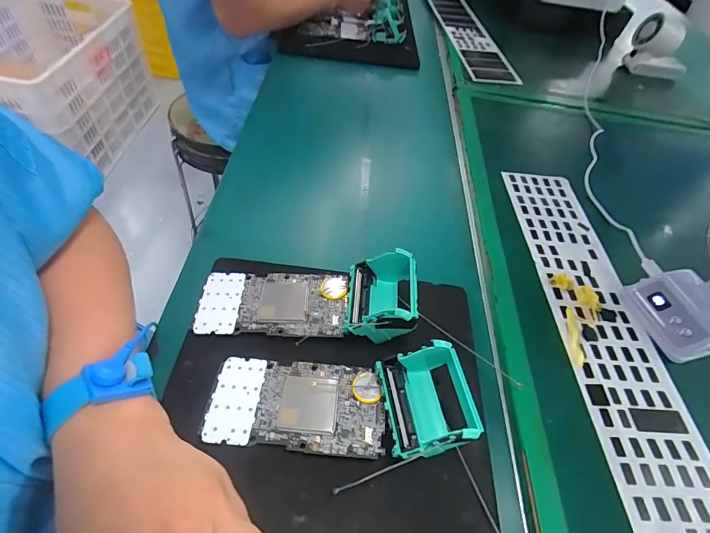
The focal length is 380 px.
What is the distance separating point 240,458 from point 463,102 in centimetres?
56.8

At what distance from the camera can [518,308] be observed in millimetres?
355

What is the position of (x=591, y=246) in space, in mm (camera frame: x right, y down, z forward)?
(257, -22, 411)

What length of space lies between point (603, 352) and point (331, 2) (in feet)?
2.391

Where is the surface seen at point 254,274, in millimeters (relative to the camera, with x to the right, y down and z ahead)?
(-93, 7, 351)

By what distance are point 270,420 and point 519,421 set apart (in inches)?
7.42

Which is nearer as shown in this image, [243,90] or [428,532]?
[428,532]

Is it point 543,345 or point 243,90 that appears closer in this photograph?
point 543,345

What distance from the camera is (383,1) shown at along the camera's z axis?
66.5 cm

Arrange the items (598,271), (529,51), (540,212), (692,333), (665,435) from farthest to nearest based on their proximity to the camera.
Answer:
(529,51) → (540,212) → (598,271) → (692,333) → (665,435)

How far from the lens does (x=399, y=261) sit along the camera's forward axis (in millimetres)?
331

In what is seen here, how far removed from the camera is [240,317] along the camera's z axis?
1.055ft

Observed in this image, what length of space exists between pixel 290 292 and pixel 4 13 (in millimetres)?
1731

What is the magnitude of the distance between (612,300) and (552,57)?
47.0 centimetres

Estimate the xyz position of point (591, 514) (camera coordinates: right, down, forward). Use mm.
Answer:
(161, 168, 258)

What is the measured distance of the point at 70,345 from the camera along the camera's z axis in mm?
261

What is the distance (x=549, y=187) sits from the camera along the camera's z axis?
1.529 feet

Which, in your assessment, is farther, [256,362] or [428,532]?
[256,362]

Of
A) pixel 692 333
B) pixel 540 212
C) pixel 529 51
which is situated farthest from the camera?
pixel 529 51

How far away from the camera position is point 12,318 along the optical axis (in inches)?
8.21

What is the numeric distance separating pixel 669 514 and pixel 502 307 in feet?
0.589

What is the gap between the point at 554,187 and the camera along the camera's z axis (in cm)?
46.7

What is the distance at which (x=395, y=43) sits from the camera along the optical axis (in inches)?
26.44
